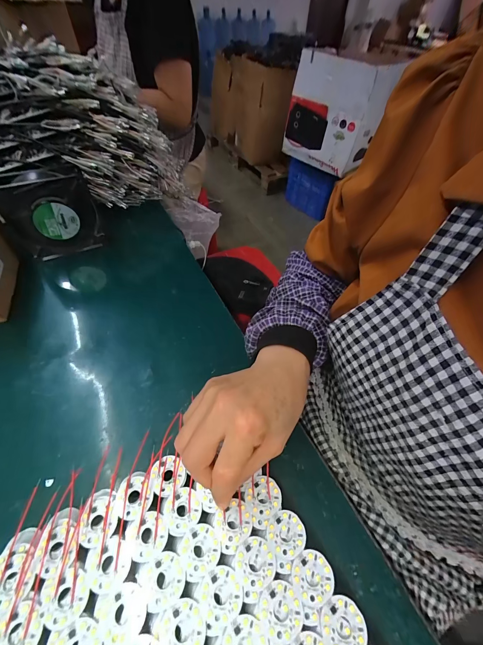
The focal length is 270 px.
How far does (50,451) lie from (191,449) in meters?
0.17

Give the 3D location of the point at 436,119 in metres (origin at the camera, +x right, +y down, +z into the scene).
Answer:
(0.137, -0.142, 0.187)

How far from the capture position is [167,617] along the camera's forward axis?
0.614 ft

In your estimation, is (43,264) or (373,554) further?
(43,264)

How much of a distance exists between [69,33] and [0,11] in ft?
0.82

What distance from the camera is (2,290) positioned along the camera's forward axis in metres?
0.37

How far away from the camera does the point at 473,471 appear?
172 millimetres

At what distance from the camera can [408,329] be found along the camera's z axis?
195 millimetres

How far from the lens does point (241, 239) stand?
183.8 cm

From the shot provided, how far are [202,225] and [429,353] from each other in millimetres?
757

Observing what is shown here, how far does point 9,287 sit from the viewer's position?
0.39 metres

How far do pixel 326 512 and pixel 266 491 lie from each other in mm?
61

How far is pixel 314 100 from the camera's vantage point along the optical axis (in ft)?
4.44

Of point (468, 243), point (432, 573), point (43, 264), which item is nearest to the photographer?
point (468, 243)

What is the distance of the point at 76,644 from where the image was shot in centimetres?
17.9

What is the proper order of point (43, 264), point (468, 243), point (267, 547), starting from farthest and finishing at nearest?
point (43, 264)
point (267, 547)
point (468, 243)

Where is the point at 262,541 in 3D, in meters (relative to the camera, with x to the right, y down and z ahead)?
(0.017, 0.176, 0.214)

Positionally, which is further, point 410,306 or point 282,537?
point 282,537

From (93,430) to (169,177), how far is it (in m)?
0.49

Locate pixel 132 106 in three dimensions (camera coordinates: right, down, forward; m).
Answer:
(-0.194, -0.382, 0.472)

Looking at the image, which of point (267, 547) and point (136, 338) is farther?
point (136, 338)

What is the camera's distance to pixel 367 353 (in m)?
0.22

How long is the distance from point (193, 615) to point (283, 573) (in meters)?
0.07
